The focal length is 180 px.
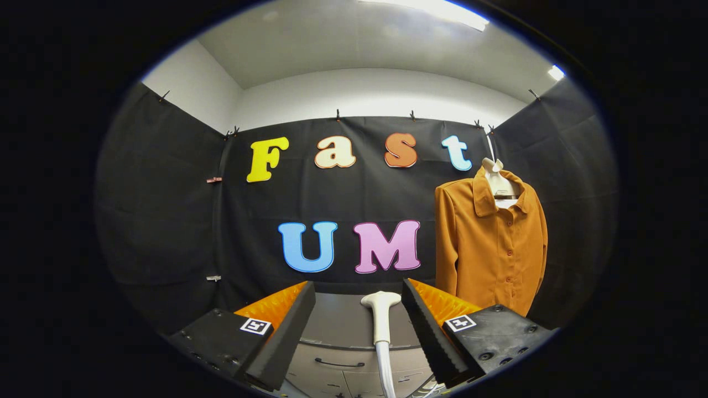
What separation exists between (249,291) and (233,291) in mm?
156

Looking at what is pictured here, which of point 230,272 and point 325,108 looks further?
point 325,108

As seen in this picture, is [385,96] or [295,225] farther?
[385,96]

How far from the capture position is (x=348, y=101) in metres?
1.09

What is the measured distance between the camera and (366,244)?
2.966 feet

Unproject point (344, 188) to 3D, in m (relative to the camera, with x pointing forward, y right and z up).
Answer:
(0.964, -0.073, 0.111)

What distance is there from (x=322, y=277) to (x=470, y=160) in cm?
123.0

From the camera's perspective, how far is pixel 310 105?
108.9 centimetres

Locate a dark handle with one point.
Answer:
(338, 364)

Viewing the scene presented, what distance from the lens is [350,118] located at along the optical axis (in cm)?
102.8

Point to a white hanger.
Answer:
(500, 185)

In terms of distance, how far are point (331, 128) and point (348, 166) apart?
1.082 feet

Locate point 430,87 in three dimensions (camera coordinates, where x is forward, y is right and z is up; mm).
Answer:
(1139, 630, 1186)

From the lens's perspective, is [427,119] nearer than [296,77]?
Yes

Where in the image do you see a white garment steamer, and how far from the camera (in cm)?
(380, 320), 33.3 cm

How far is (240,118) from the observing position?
1.09m

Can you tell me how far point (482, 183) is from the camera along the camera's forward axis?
406 mm

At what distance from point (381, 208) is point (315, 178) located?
0.40 metres

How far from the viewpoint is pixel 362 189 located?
960 mm

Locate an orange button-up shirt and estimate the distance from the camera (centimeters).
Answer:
(489,249), 37.5 centimeters

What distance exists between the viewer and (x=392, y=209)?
93.7cm
